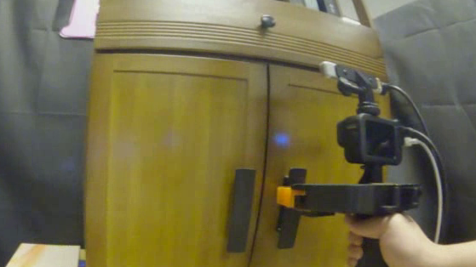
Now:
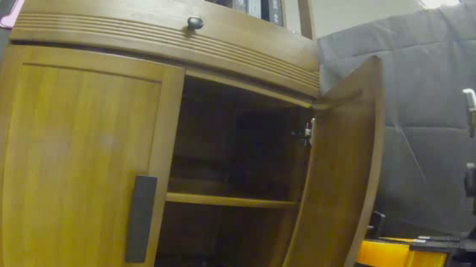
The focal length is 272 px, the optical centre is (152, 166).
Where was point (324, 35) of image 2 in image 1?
[375, 19]
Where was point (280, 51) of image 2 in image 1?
[345, 41]
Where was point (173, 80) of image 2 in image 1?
[257, 77]
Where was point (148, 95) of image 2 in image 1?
[237, 93]
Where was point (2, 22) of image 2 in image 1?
[64, 33]
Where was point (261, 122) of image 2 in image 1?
hidden
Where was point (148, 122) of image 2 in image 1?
[240, 119]
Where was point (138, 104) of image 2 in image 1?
[228, 102]
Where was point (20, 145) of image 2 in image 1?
[121, 149]
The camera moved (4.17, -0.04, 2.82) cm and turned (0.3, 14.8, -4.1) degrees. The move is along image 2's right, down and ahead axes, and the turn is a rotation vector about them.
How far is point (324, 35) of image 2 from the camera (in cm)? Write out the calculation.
In image 1: (375, 19)
Lens distortion: too large to triangulate
Estimated depth ≈ 108.4 cm
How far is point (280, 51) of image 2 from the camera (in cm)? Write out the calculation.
In image 1: (345, 41)
Lens distortion: too large to triangulate
Estimated depth ≈ 44.3 cm
